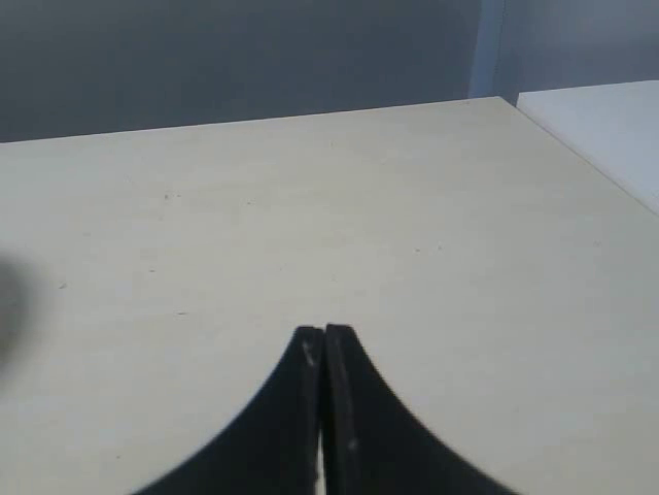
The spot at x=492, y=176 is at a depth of 52.5 centimetres.
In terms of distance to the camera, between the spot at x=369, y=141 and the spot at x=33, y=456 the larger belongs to the spot at x=369, y=141.
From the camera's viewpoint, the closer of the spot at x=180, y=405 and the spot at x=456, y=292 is the spot at x=180, y=405.
